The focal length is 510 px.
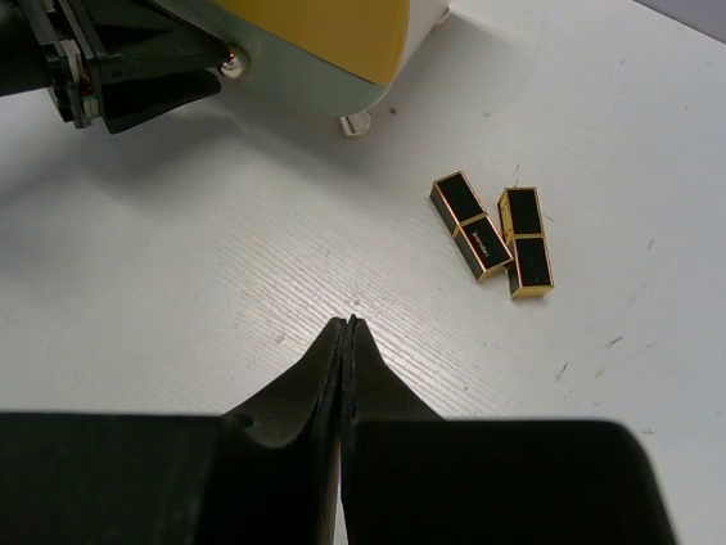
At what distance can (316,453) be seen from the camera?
4.1 cm

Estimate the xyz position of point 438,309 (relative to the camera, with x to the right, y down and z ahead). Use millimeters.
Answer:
(52, 25, 342)

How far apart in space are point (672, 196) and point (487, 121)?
15.0 centimetres

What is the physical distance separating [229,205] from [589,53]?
0.321 m

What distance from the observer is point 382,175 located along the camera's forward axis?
37.6cm

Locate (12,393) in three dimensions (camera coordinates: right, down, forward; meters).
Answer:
(-0.224, 0.078, 0.320)

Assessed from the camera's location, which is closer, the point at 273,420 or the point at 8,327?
the point at 273,420

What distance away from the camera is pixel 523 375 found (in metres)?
0.327

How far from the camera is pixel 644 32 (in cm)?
42.5

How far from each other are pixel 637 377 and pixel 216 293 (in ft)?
0.943

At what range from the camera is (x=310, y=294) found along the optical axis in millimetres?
344

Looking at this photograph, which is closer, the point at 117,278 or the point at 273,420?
the point at 273,420

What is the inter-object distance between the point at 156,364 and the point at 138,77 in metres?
0.177

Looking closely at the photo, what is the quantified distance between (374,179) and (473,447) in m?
0.352

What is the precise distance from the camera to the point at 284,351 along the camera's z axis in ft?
1.087

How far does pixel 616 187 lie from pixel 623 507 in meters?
0.395

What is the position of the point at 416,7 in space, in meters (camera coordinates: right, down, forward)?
(0.027, -0.134, 0.253)

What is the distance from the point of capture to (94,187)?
0.370m

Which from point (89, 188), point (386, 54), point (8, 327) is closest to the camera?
point (386, 54)

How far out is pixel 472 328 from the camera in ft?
1.109

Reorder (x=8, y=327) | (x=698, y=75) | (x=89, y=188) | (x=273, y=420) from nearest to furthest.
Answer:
(x=273, y=420) < (x=8, y=327) < (x=89, y=188) < (x=698, y=75)

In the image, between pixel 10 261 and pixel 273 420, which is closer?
pixel 273 420

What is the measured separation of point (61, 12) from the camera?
26.6cm
